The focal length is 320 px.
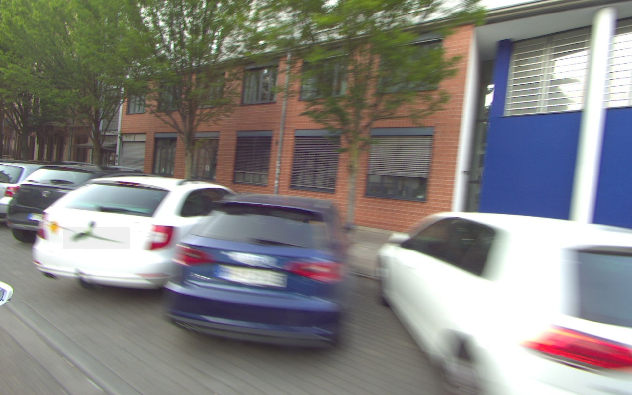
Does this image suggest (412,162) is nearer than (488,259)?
No

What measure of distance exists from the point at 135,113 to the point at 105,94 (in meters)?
5.54

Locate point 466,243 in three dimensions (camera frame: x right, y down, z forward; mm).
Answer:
(1247, 295, 2716)

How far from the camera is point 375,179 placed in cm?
1458

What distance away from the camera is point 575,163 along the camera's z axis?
32.0 ft

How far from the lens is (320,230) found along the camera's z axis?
2891 millimetres

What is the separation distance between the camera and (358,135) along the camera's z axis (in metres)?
8.79

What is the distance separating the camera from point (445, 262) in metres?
2.86

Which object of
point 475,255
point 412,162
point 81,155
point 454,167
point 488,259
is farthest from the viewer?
point 81,155

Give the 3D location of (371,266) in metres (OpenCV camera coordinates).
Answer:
(1.12, 1.20, 6.75)

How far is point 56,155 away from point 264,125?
23.2 meters

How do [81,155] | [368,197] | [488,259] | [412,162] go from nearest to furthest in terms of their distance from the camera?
[488,259] → [412,162] → [368,197] → [81,155]

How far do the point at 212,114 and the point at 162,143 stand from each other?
10.5 m

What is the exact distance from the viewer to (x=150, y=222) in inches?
142

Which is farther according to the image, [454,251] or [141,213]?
[141,213]

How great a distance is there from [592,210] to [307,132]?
10.1 metres

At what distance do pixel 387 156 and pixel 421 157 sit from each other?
1242 millimetres

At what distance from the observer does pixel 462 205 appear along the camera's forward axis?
40.5 ft

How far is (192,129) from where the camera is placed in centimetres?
1274

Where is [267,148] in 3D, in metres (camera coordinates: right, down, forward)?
(-2.35, -2.61, 15.29)

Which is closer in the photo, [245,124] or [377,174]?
[377,174]

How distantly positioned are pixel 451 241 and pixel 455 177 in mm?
8548

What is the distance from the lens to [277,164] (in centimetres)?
1453
